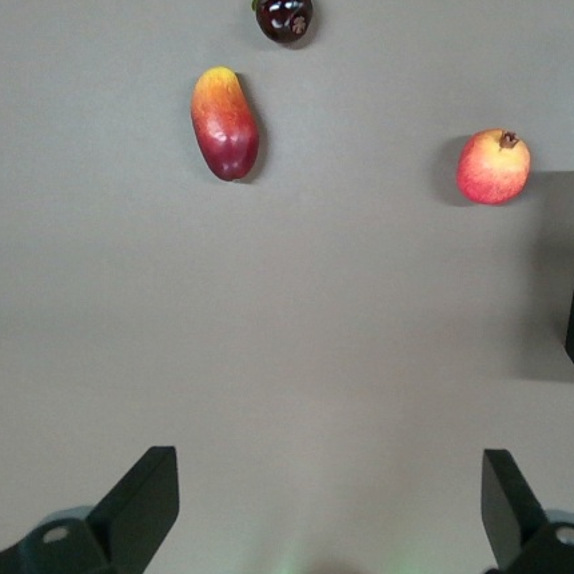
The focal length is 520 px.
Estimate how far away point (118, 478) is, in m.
0.710
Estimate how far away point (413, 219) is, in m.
0.613
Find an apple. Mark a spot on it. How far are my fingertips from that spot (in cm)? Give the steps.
Where the fingertips would meet: at (329, 476), depth ≈ 16.4 cm
Apple: at (493, 174), depth ≈ 52.6 cm
Forward = object depth - fingertip depth = 52.6 - 16.4 = 36.2 cm
Right of the fingertips ≈ 14.4 cm
Down from the fingertips ≈ -17.1 cm
Total distance = √(forward² + right² + down²) = √(36.2² + 14.4² + (-17.1)²) = 42.5 cm
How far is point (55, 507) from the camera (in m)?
0.726
